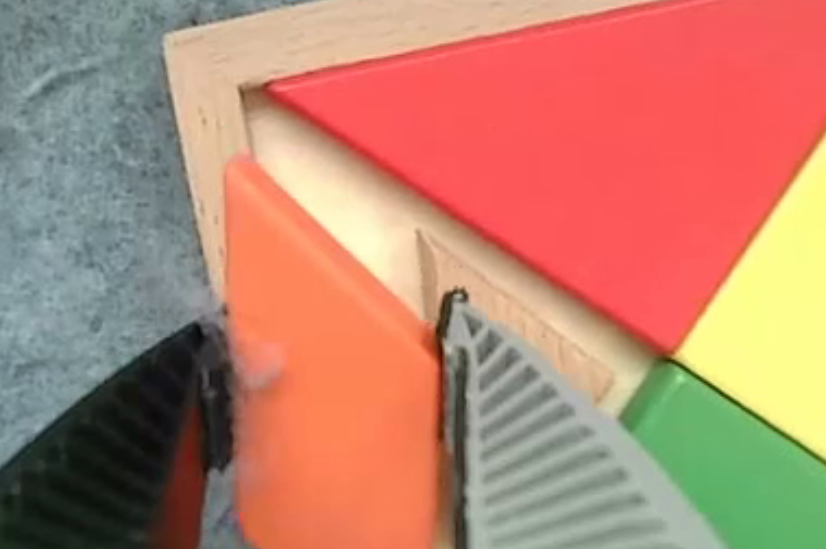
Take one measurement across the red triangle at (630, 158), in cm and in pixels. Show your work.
True span ≈ 4.7 cm
Edges: (601, 15), (670, 350)
Apparent span = √((670 − 601)² + (350 − 15)²) = 342 px
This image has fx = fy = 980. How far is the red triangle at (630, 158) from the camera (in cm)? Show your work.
Depth = focal length × true span ÷ apparent span = 980 × 4.7 ÷ 342 = 13.5 cm
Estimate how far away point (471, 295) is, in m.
0.140
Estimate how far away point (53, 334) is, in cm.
14.8
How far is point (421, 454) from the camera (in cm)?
12.4
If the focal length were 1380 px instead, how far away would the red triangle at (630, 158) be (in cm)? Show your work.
Depth = focal length × true span ÷ apparent span = 1380 × 4.7 ÷ 342 = 19.0 cm
